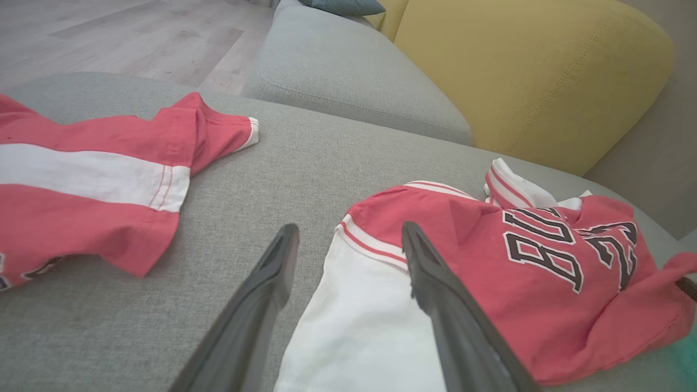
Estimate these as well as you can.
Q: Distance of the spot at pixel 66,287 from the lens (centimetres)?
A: approximately 13.4 cm
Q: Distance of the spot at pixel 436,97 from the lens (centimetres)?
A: approximately 72.3 cm
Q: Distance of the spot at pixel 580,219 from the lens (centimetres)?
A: approximately 27.5 cm
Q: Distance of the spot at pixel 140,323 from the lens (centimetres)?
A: approximately 13.4 cm
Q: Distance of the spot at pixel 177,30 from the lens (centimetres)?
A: approximately 157.0 cm
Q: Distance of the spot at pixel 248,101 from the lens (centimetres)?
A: approximately 35.2 cm
